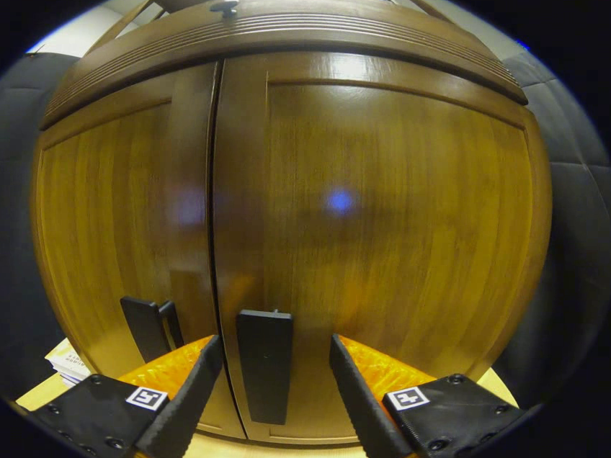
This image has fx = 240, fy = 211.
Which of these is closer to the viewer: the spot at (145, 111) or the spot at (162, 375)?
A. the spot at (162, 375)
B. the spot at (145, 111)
A.
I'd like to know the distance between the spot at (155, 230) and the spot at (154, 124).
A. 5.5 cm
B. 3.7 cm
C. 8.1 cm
C.
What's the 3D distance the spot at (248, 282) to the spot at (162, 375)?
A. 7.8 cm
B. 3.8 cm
A.
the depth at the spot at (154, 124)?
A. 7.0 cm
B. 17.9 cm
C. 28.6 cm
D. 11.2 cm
D.
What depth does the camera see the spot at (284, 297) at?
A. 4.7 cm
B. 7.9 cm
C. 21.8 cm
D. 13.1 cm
D.
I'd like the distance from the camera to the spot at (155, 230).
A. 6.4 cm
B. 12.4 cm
B.
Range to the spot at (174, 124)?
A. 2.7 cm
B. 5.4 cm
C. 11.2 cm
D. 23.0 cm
C.
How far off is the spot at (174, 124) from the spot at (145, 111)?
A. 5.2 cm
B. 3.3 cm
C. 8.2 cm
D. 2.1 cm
B.
